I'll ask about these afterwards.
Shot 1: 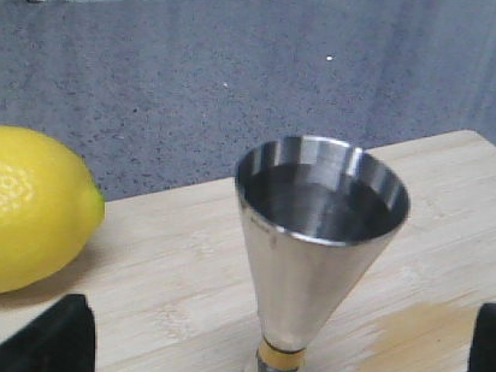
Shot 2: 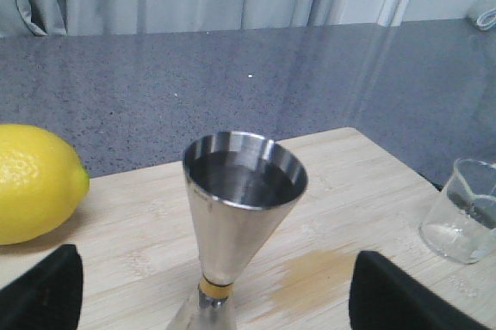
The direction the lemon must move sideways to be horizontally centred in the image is right.
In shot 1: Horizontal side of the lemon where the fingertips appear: right
